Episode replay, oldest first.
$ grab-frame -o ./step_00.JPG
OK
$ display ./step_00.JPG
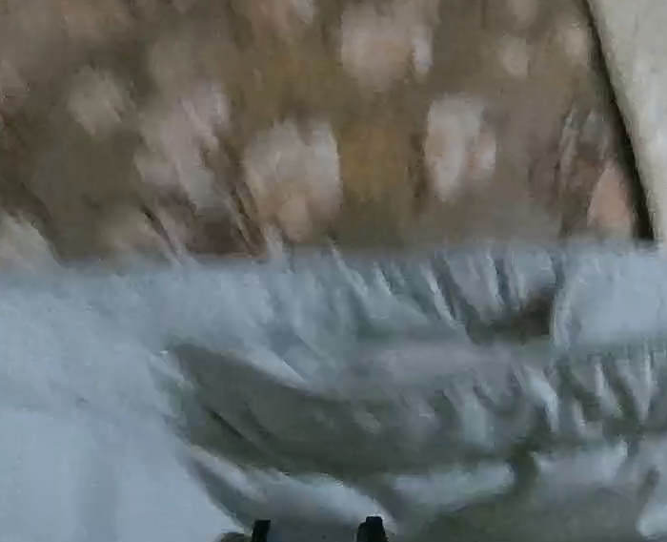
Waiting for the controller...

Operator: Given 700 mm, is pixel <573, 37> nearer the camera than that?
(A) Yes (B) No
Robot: A
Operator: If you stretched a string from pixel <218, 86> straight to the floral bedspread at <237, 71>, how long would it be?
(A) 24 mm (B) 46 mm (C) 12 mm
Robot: C
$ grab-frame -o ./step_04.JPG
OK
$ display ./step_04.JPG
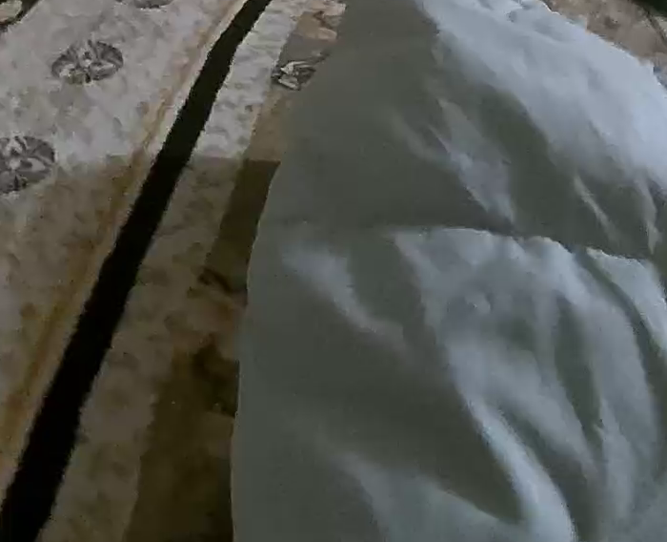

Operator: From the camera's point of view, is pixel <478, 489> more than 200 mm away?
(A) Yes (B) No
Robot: B
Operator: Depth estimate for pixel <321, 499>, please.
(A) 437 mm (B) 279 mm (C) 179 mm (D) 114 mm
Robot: D
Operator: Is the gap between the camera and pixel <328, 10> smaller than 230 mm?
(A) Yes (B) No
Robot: B
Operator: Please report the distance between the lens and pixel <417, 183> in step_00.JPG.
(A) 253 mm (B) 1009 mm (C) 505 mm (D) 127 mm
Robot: A
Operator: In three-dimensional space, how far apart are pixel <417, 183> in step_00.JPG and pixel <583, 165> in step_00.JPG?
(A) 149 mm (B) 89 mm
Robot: B
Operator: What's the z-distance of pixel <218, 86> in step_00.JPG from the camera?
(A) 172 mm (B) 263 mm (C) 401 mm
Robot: B
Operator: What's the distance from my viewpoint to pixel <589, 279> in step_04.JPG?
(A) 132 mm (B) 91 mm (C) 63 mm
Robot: A
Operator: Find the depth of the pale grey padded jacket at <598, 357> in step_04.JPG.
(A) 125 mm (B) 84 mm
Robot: A
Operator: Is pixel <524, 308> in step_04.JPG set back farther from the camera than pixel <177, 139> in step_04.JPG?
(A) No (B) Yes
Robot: A
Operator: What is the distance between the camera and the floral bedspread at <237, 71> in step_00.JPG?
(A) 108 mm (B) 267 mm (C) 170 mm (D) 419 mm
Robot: B
